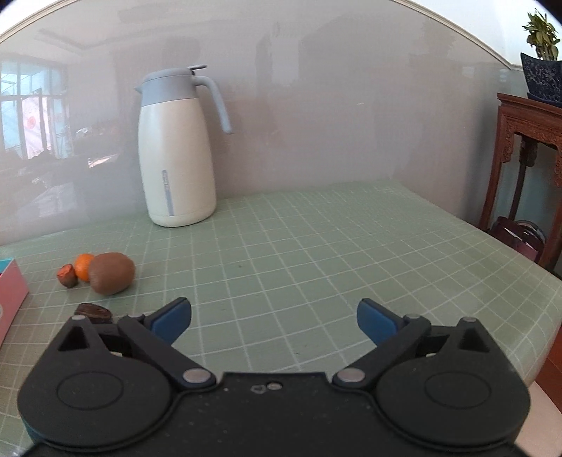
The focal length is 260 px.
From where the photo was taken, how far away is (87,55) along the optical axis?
328 millimetres

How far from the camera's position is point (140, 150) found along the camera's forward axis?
1.257 feet

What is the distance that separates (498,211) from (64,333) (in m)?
1.224

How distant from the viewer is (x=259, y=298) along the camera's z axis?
271 mm

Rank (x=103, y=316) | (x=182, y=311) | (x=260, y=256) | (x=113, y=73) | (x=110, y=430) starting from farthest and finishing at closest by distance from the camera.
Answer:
1. (x=113, y=73)
2. (x=260, y=256)
3. (x=103, y=316)
4. (x=182, y=311)
5. (x=110, y=430)

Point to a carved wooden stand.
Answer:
(526, 158)

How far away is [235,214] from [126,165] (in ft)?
0.851

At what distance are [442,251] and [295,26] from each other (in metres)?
0.525

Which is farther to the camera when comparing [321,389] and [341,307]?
[341,307]

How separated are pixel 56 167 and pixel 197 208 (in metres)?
0.363

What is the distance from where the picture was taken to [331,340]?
21.5cm

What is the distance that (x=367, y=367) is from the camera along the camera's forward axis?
2.31 inches

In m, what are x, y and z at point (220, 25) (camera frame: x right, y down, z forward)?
(-0.111, -0.429, 0.388)

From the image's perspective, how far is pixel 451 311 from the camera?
8.79 inches

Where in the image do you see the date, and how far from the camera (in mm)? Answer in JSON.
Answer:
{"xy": [93, 312], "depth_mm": 202}

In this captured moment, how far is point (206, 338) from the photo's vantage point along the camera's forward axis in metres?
0.222

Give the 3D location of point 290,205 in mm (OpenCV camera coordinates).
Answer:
(29, -61, 490)

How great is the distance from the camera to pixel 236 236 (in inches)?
15.51

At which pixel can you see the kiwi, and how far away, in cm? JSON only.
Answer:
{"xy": [111, 272], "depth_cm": 25.6}

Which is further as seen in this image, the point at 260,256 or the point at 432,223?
the point at 432,223
